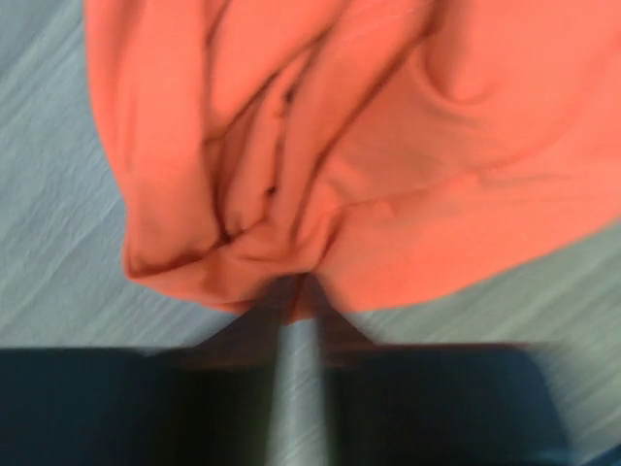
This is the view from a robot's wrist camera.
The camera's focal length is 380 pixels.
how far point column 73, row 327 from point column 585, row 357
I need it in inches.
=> 10.9
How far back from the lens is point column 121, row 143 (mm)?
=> 127
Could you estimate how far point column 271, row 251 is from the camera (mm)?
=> 138
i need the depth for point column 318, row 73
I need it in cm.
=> 11.7
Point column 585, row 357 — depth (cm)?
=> 21.6
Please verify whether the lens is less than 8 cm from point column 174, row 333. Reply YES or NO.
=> NO
